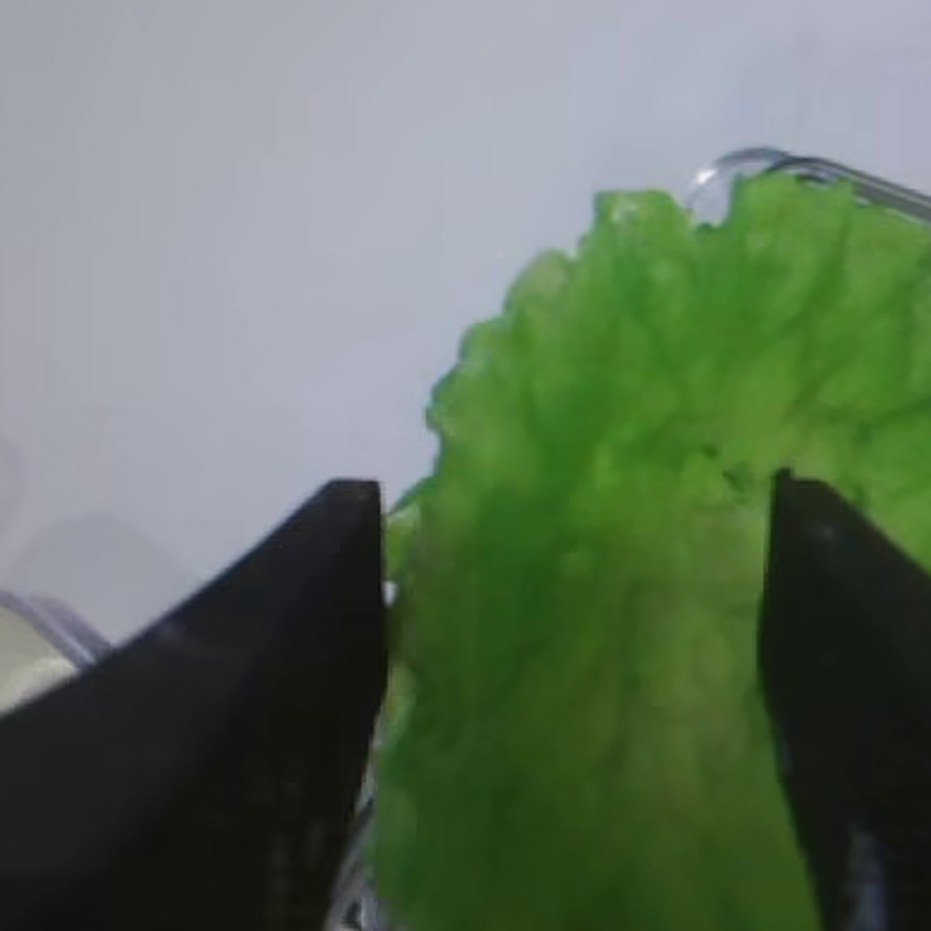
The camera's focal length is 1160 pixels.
Prompt: how much further forward from the gripper tips to the lettuce
Response: 0.010 meters

Prompt: wrist camera vertical offset from the tool axis to the lettuce
Response: 0.038 meters down

